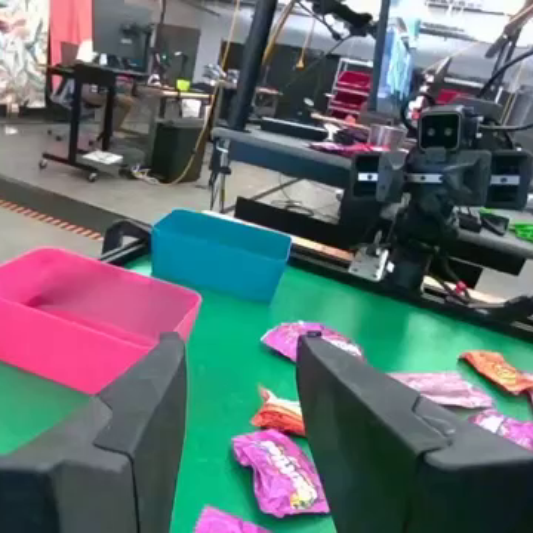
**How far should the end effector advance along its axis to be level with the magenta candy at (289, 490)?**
6.5 in in the pointing direction.

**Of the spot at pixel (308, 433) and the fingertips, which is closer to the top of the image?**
The fingertips are nearer the top of the image than the spot at pixel (308, 433).

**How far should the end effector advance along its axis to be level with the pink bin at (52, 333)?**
9.8 in in the pointing direction.

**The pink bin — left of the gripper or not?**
Yes.

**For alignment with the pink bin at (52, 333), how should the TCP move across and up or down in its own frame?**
You'd move 5.1 in left and 4.9 in down.

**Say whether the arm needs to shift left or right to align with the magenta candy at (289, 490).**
That's right.

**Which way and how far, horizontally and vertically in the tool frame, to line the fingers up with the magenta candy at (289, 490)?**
You'd move 2.0 in right and 8.0 in down.

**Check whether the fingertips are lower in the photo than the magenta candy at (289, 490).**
No.

